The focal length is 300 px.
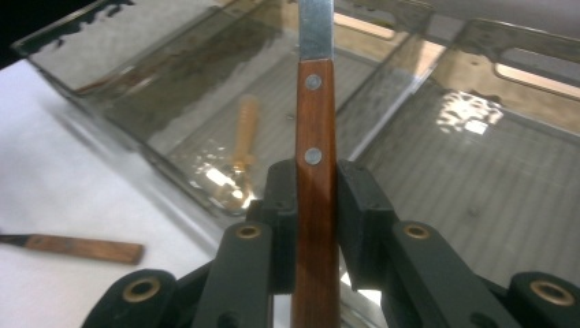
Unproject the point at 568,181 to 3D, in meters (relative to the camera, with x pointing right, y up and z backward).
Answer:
(0.225, -0.014, -0.238)

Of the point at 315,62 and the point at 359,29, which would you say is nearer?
the point at 315,62

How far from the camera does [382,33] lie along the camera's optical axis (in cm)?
31.9

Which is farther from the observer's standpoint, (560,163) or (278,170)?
(560,163)

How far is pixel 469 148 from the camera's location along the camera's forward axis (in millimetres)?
266

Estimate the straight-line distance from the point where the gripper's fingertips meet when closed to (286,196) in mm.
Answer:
37

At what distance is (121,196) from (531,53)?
14.90 inches

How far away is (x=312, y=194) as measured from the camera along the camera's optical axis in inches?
3.45

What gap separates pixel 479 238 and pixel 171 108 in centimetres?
27.8

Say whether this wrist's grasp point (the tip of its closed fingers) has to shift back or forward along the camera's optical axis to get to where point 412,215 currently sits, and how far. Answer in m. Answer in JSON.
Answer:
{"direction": "forward", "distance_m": 0.120}

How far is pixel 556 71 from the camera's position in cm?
24.3

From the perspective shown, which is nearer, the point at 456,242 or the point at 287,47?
the point at 456,242

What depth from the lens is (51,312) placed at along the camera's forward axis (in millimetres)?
219

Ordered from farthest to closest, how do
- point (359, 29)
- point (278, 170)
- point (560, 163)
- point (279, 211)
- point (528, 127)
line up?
point (359, 29) → point (528, 127) → point (560, 163) → point (278, 170) → point (279, 211)

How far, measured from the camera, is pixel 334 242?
8.6 cm

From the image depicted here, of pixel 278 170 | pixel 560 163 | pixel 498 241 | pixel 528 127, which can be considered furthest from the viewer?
pixel 528 127

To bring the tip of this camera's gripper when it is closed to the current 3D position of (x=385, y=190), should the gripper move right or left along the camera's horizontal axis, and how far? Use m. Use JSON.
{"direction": "right", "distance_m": 0.071}

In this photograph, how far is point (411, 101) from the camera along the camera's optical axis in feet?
0.716

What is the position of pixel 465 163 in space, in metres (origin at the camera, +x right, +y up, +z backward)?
(0.153, 0.001, -0.257)

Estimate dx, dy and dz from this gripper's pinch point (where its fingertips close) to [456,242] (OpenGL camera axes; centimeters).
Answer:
(11.4, -5.2, -10.6)

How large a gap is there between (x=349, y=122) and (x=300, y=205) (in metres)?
0.154

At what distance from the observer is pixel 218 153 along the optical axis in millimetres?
290

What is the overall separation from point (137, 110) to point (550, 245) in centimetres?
33.4

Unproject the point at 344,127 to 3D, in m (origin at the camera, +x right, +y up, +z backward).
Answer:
(0.041, 0.028, -0.226)

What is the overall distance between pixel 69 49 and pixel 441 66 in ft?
1.317

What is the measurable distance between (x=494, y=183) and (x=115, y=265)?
0.314 meters

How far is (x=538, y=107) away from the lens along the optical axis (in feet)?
0.882
